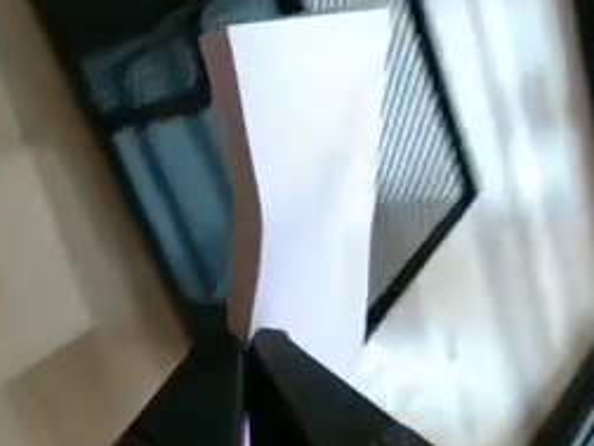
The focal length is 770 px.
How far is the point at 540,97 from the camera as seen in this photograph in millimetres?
471

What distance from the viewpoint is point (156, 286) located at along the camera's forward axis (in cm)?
22.9

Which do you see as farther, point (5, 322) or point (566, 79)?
point (566, 79)

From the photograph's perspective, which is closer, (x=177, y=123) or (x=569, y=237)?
(x=177, y=123)

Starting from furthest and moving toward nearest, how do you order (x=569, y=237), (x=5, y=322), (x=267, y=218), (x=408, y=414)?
(x=569, y=237) > (x=408, y=414) > (x=5, y=322) > (x=267, y=218)

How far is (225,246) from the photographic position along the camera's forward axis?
251 mm

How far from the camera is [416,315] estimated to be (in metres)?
0.352

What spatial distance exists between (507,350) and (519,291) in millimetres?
35

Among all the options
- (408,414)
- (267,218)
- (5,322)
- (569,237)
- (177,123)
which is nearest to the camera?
(267,218)

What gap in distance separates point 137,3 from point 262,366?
0.159m

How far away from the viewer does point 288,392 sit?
84mm

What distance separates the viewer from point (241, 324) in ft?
0.383

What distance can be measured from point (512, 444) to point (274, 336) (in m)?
0.361

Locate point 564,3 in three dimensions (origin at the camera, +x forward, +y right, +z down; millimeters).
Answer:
(502, 161, -135)

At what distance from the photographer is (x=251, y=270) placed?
0.118m

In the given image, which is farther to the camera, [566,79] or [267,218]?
[566,79]

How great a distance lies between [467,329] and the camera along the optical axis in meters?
0.391

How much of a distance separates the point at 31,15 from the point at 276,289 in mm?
120

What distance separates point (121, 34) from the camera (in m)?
0.216

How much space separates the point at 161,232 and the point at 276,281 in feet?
0.368

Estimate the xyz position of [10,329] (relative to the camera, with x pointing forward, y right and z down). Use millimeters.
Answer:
(188, -74, 27)

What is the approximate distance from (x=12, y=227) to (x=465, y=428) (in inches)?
10.64

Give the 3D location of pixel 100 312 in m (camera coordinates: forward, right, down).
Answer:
(0.212, -0.056, 0.026)
